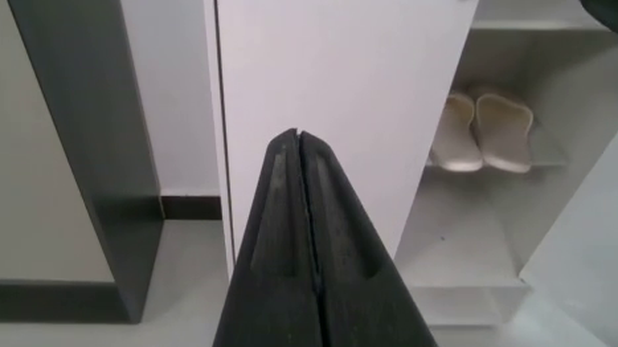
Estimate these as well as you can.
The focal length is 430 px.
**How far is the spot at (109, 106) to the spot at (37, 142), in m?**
0.145 m.

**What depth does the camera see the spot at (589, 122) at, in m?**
0.599 m.

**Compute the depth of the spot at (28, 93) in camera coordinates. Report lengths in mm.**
434 mm.

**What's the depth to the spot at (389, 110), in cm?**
48.8 cm.

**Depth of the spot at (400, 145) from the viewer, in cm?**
52.3 cm.

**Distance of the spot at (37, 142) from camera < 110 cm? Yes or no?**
Yes.

